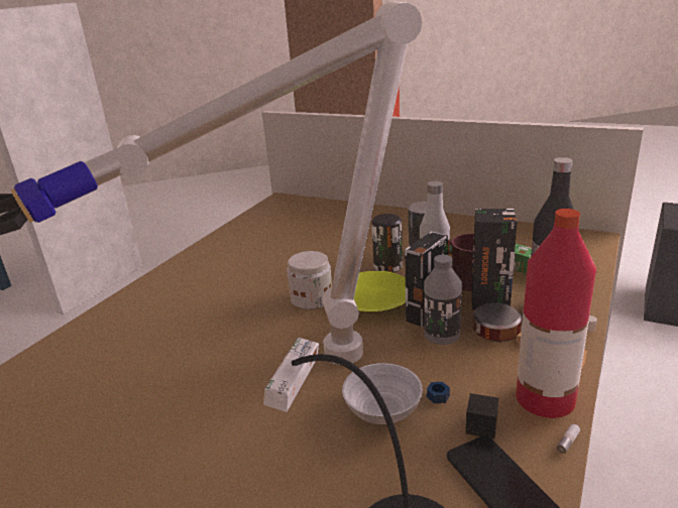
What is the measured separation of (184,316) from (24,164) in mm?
1587

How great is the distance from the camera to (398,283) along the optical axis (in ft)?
3.924

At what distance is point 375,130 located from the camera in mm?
824

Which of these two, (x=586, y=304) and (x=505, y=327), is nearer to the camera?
(x=586, y=304)

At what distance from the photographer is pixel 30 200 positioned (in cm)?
79.4

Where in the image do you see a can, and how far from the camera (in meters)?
(386,243), 1.229 meters

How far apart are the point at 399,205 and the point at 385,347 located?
676 mm

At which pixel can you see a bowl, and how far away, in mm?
(390,387), 904 mm

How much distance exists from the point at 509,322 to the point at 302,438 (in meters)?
0.425

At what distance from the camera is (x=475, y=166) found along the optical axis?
1463 mm

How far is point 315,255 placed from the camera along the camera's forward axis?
1160 mm

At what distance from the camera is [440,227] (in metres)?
1.115

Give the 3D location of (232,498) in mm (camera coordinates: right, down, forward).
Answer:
(-140, 324, 745)

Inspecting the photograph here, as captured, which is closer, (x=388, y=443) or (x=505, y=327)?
(x=388, y=443)

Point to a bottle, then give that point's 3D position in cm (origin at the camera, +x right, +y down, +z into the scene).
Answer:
[442, 302], at (18.0, 8.5, 97.7)

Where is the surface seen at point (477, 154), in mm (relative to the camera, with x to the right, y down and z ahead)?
(357, -255, 1447)

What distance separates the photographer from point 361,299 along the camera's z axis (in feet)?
3.826

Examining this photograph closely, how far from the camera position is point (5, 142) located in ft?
7.315

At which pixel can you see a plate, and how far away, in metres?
(379,291), 1.190 metres

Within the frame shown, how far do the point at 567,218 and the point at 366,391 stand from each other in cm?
40.5
